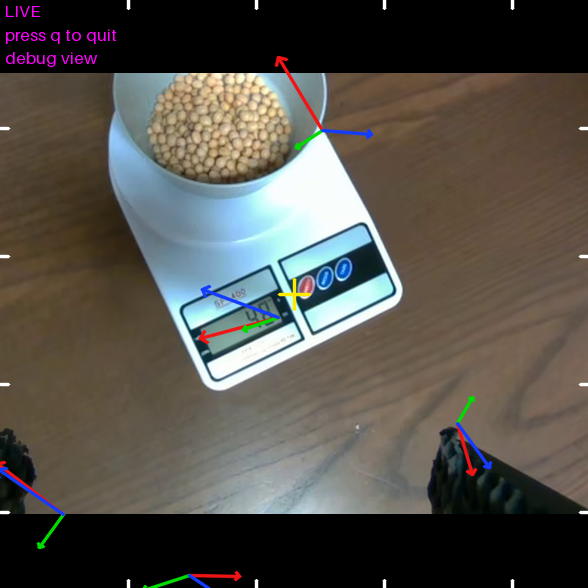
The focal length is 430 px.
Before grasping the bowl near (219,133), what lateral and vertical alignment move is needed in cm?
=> Move 0.9 cm left and 5.5 cm up.
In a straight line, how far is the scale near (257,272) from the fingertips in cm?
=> Close to 20.3 cm.
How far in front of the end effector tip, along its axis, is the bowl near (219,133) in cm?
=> The bowl near (219,133) is 21.5 cm ahead.
